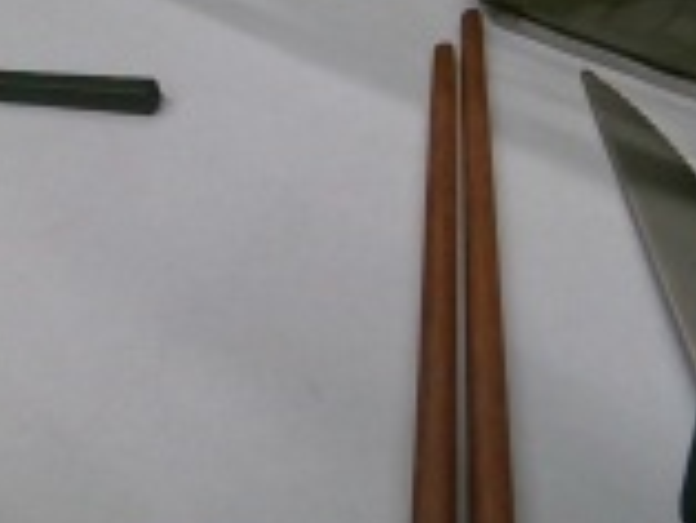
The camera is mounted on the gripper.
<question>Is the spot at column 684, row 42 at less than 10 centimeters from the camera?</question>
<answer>No.</answer>
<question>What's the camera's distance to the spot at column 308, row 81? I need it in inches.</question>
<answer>Close to 8.4 inches.</answer>
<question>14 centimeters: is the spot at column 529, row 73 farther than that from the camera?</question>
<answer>Yes.</answer>
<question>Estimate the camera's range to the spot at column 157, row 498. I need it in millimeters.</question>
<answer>The depth is 149 millimeters.</answer>
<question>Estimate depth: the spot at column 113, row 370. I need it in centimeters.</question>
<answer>I'd say 16.4 centimeters.</answer>
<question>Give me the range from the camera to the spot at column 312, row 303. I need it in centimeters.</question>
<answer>It's 17.5 centimeters away.</answer>
